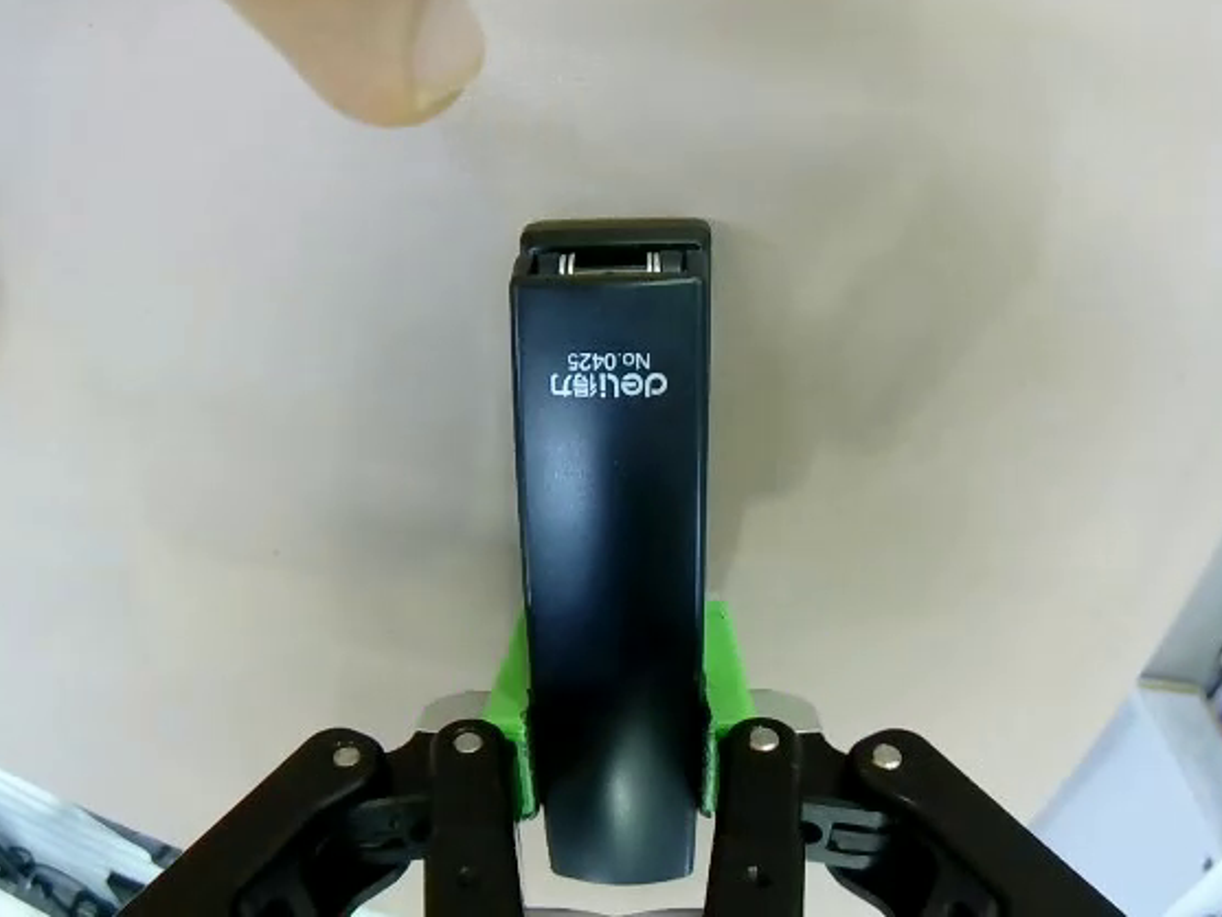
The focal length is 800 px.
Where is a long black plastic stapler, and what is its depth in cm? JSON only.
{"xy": [611, 477], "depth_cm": 10.3}
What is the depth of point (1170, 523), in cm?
15.7
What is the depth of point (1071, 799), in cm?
136.8
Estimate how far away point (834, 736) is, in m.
0.190
